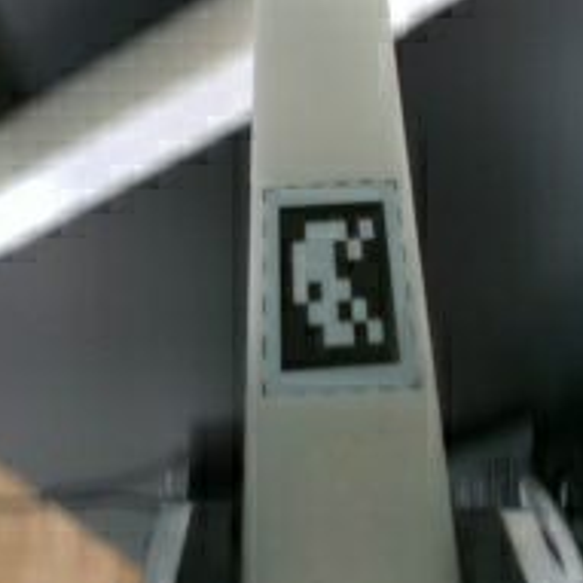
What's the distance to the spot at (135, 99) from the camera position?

21.4 cm

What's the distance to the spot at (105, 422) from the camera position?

42.4 cm

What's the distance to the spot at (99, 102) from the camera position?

21.9 cm

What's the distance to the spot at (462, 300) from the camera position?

37.9 cm

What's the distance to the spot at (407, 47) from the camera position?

25.1 cm

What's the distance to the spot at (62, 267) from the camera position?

31.4 cm

